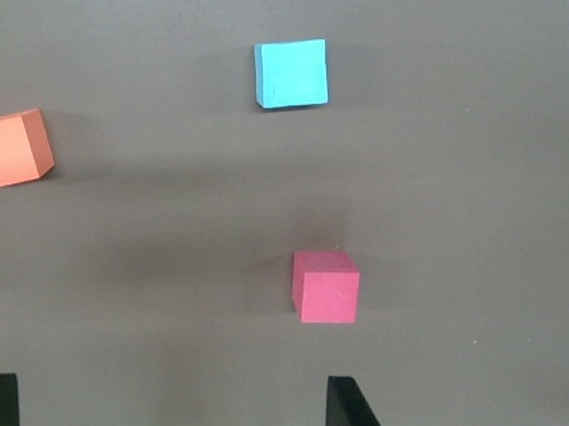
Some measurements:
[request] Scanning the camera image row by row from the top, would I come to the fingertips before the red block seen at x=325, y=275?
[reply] No.
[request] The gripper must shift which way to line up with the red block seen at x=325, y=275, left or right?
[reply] Right for the red block seen at x=325, y=275.
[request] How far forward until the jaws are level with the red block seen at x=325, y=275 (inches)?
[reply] Looks like 15 inches.
